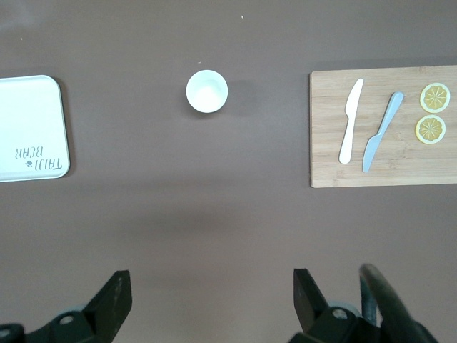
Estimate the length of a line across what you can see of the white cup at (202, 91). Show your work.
Actual size ~ 7.7 cm
Endpoints: (186, 91), (227, 91)
Apparent size = 227 - 186 = 41 px
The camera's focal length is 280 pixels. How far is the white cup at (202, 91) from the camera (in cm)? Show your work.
Depth = focal length * actual size / apparent size = 280 * 7.7 / 41 = 52.6 cm
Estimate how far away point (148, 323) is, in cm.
63.8
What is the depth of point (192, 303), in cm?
62.9
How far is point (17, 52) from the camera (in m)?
0.587
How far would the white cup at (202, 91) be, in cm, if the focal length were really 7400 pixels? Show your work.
Depth = focal length * actual size / apparent size = 7400 * 7.7 / 41 = 1389.8 cm
